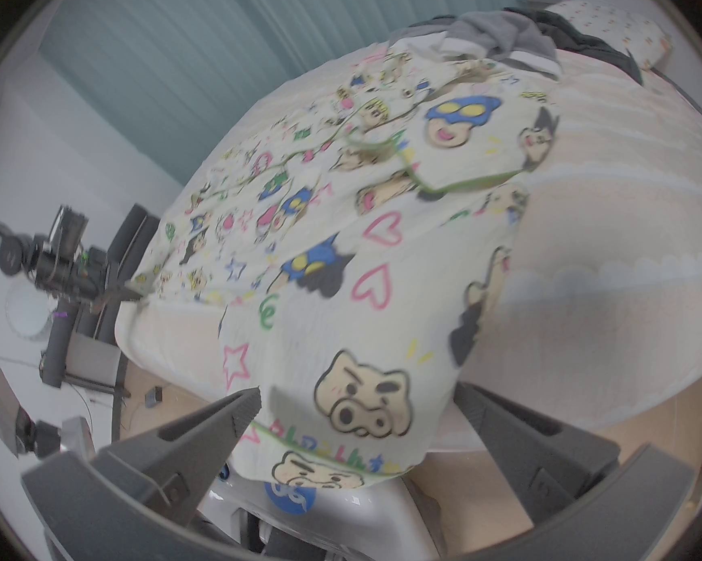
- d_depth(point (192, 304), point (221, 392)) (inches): 2
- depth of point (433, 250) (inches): 4
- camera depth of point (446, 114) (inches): 4
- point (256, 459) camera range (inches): 3
